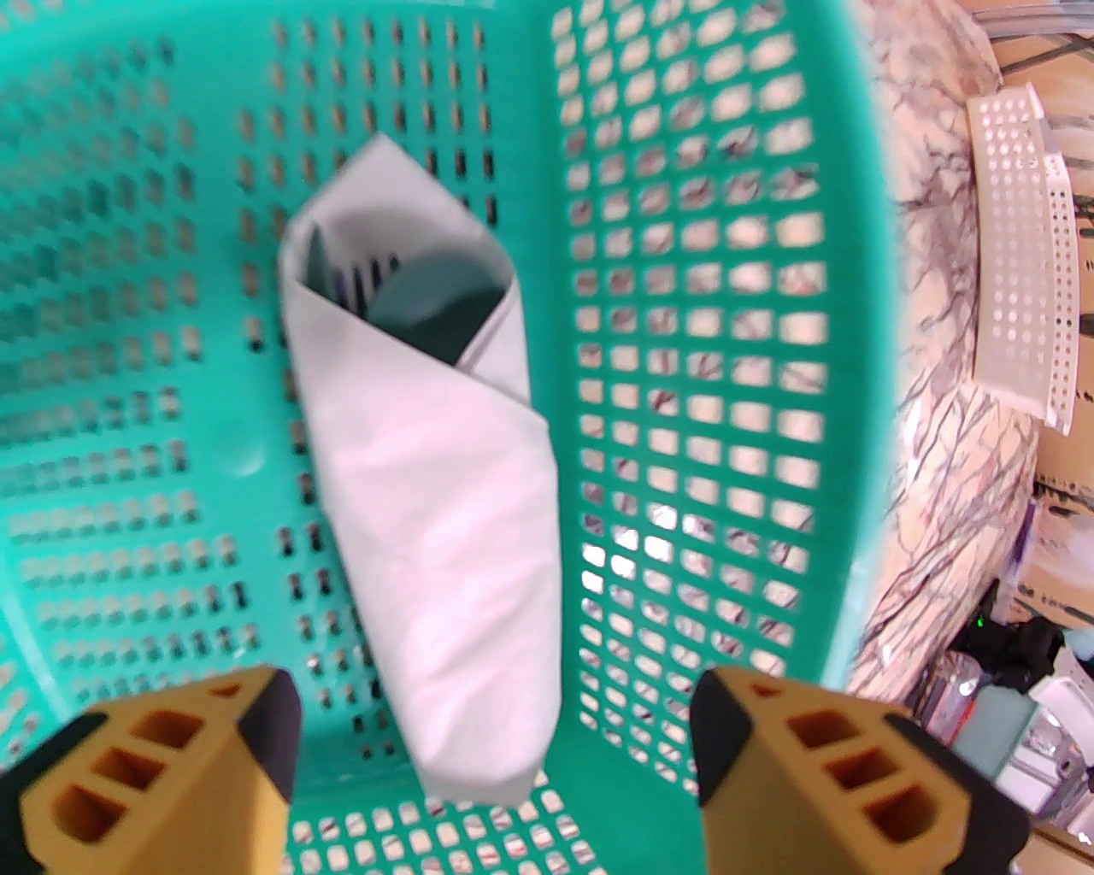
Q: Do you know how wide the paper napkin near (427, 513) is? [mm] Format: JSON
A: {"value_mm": 63}
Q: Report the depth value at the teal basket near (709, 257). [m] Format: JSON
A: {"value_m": 0.12}
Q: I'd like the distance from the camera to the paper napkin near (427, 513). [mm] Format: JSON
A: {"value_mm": 146}
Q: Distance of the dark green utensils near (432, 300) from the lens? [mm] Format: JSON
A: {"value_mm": 147}
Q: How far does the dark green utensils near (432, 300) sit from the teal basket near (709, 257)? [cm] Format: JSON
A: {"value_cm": 7}
